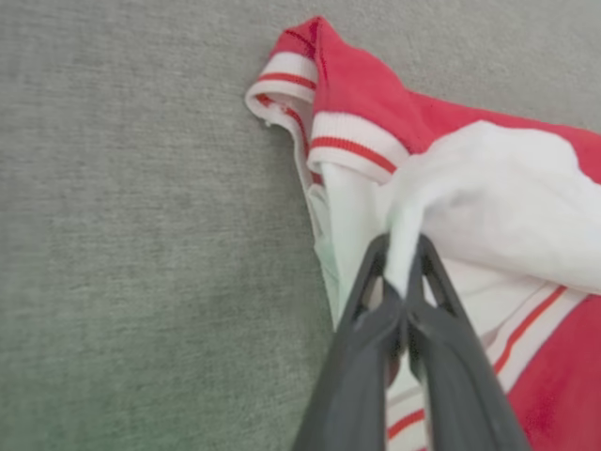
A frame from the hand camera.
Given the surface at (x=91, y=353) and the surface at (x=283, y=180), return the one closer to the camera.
the surface at (x=91, y=353)
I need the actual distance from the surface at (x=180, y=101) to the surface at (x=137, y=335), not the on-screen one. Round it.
about 3 inches
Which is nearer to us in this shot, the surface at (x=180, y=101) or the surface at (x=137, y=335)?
the surface at (x=137, y=335)
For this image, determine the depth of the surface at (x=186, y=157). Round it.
about 6 inches
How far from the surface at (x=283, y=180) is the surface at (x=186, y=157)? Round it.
about 1 inch
